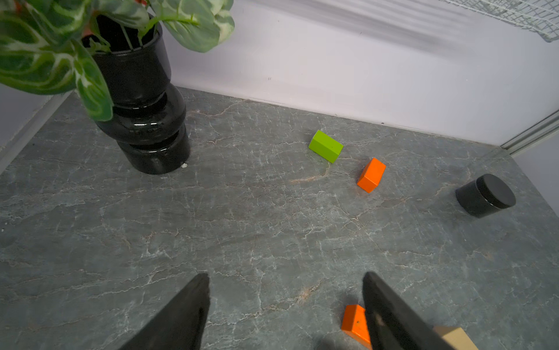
Operator: Measure the gap from the fingertips to the orange brick @ x=371, y=175. I need it in centimeters.
Robot: 32.7
